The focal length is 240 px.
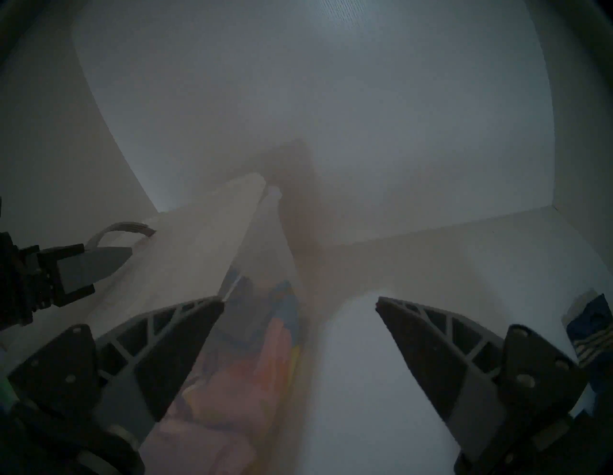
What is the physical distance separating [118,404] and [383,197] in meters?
0.501

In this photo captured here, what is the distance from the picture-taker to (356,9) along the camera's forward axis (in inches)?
12.43

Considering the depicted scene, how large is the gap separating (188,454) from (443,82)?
2.046ft

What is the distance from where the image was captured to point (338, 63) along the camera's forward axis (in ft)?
1.215

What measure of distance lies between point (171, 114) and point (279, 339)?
0.524 m

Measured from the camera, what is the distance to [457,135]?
1.262ft

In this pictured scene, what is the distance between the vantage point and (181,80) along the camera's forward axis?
0.440 metres

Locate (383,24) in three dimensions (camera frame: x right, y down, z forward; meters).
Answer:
(0.130, -0.342, 0.320)

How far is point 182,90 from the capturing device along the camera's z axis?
0.451 meters

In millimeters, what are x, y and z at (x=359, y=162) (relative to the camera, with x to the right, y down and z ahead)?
(111, -143, 456)

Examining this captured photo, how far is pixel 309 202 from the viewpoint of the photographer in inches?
20.76

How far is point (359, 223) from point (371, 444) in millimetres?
407

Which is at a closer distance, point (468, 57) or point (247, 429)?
point (247, 429)

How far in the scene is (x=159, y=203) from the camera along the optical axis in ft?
2.096

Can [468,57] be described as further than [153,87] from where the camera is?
No

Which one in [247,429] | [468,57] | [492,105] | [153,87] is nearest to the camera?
[247,429]

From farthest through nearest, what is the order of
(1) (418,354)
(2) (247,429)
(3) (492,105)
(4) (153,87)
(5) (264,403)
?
(4) (153,87), (3) (492,105), (5) (264,403), (2) (247,429), (1) (418,354)

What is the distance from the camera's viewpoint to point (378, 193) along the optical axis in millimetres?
479

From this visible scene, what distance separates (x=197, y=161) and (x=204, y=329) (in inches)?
21.05

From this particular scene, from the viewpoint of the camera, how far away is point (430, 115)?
1.249ft

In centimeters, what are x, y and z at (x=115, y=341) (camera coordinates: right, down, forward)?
(-5.7, 3.2, 6.1)

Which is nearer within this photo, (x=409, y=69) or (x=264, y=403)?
(x=264, y=403)

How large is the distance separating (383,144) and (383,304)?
399 mm
